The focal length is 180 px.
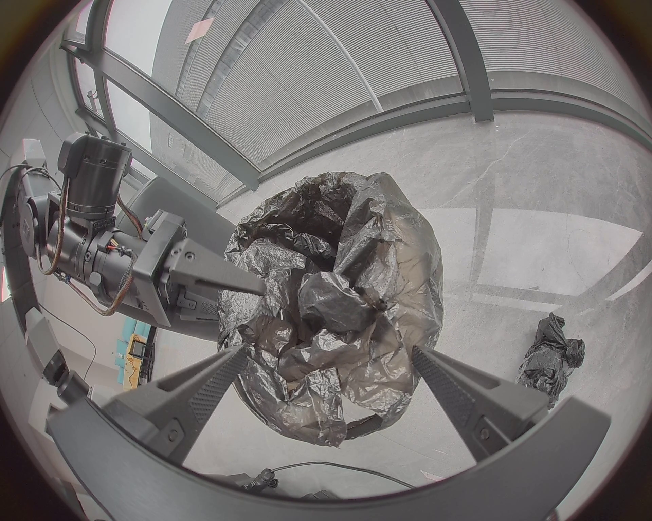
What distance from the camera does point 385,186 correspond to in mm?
112

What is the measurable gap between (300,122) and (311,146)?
150mm

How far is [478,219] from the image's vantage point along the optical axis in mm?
269

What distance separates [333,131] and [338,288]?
3.229 feet

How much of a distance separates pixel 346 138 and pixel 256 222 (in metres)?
0.750

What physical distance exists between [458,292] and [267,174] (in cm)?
137.0

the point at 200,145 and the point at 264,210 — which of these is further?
the point at 200,145

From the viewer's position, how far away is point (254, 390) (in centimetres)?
9.2

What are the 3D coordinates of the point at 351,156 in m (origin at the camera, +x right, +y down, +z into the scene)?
(0.110, -0.434, 0.654)

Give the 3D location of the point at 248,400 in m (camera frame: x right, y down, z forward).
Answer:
(-0.050, 0.091, 0.090)

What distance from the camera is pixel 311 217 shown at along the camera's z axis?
0.240m

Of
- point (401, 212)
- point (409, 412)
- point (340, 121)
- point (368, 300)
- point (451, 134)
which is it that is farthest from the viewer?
point (340, 121)

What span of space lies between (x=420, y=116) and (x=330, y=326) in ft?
2.542

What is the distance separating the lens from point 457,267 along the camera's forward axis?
0.275 metres

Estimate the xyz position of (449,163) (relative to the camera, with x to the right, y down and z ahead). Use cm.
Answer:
(32.2, -25.2, 35.6)

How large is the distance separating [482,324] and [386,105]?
2.755 ft

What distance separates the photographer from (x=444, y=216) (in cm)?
32.1

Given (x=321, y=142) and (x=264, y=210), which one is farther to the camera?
(x=321, y=142)

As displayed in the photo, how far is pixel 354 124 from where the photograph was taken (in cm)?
69.6

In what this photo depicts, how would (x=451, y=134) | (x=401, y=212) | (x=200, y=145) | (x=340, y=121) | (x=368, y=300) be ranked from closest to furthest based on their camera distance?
(x=368, y=300), (x=401, y=212), (x=451, y=134), (x=340, y=121), (x=200, y=145)

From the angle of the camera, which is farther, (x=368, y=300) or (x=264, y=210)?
(x=264, y=210)

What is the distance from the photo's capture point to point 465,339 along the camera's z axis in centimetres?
22.2

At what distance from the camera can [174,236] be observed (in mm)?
96
